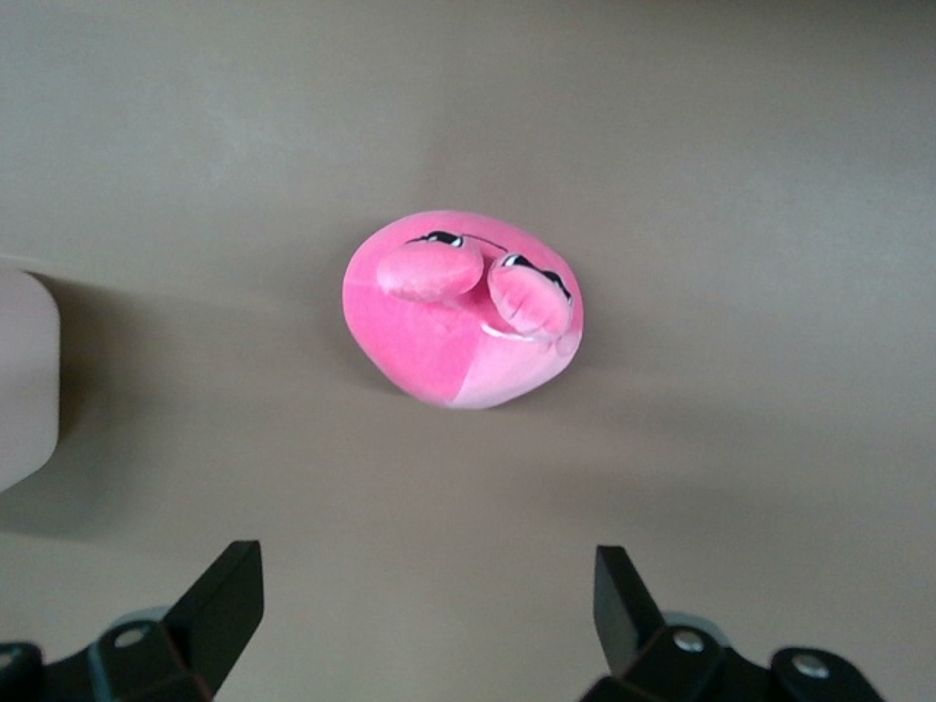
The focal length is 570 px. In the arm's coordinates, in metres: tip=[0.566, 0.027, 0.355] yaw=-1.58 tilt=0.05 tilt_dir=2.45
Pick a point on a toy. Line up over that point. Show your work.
Toy: pixel (462, 306)
Spot straight below the gripper: (462, 389)
Offset right in the image ≈ 0.001 m
Offset up in the image ≈ 0.059 m
Image right, in the arm's axes = (cos(yaw), sin(yaw)) = (cos(-1.58), sin(-1.58)) = (-0.009, -1.000)
Image up, in the arm's axes = (-sin(yaw), cos(yaw)) = (1.000, -0.009)
Move = offset right × image right + offset up × image up = 0.001 × (-0.009, -1.000) + 0.059 × (1.000, -0.009) = (0.059, -0.002) m
Target = tip + move = (0.566, 0.027) + (0.059, -0.002) = (0.625, 0.025) m
Length of the move = √(0.059² + (-0.002)²) = 0.059 m
Lined up before moving (within 0.02 m)? 0.059 ≥ 0.02, so no
